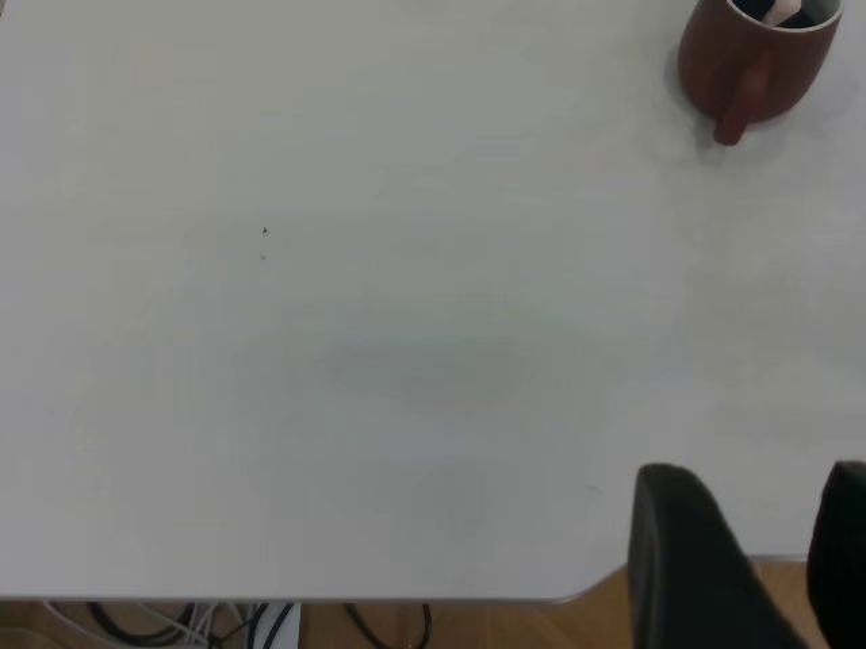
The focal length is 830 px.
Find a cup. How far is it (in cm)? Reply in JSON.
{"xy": [755, 61], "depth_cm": 52.2}
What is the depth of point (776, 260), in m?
0.531
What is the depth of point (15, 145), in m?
0.557
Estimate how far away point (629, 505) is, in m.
0.460
